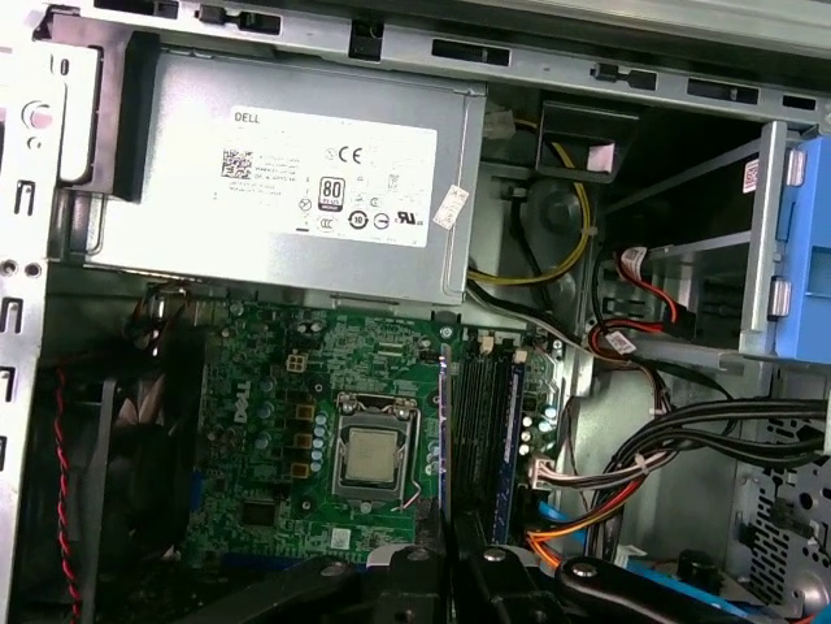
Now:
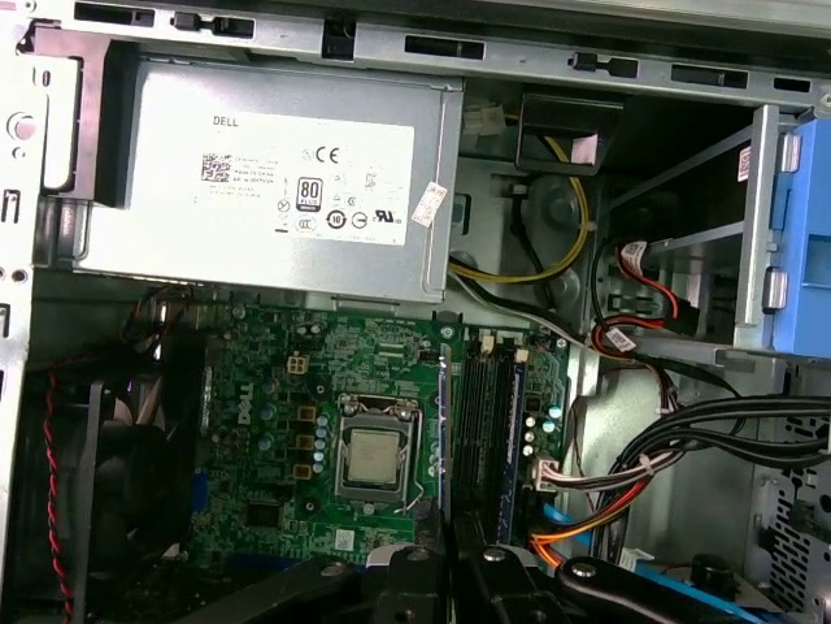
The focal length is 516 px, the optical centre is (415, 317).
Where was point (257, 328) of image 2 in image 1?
[255, 325]
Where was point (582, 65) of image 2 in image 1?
[603, 76]
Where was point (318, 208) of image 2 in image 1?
[340, 208]
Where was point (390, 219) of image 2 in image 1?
[412, 220]
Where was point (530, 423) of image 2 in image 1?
[527, 422]
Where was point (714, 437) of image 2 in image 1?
[707, 437]
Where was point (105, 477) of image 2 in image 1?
[112, 477]
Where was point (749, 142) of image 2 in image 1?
[756, 155]
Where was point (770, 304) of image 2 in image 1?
[774, 312]
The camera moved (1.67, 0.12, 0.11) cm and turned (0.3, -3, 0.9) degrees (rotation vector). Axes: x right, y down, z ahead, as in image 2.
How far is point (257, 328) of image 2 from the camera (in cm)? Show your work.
Same point in image 1: (255, 325)
Lens distortion: small
With the camera's turn undone = (255, 325) rotated by (-0.3, 3, -0.9) degrees = (284, 330)
Parallax in x = 284 − 257 = 27 px
Pixels from centre = 284 − 415 = -131 px
Depth = (focal length × move right − pixels from centre × move ahead) ÷ parallax = (516 × 1.67 − (-131) × 0.11) ÷ 27 = (861.72 − (-14.41)) ÷ 27 = 876.13 ÷ 27 = 32.4 cm
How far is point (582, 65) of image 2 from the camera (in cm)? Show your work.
Same point in image 1: (603, 76)
Lens distortion: small
With the camera's turn undone = (603, 76) rotated by (-0.3, 3, -0.9) degrees = (630, 71)
Parallax in x = 630 − 582 = 48 px
Pixels from centre = 630 − 415 = 215 px
Depth = (focal length × move right − pixels from centre × move ahead) ÷ parallax = (516 × 1.67 − 215 × 0.11) ÷ 48 = (861.72 − 23.65) ÷ 48 = 838.07 ÷ 48 = 17.5 cm
